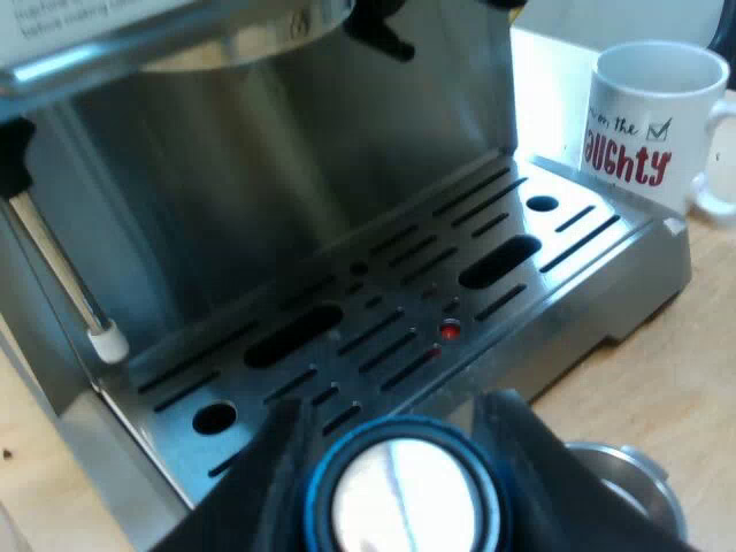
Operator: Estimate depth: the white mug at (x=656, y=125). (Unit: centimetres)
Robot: 42.3
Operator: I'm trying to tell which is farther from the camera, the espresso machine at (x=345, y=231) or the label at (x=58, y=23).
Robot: espresso machine
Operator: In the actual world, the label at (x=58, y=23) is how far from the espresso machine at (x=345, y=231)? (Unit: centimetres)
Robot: 25.2
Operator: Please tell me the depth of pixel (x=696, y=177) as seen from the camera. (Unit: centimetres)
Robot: 45.4
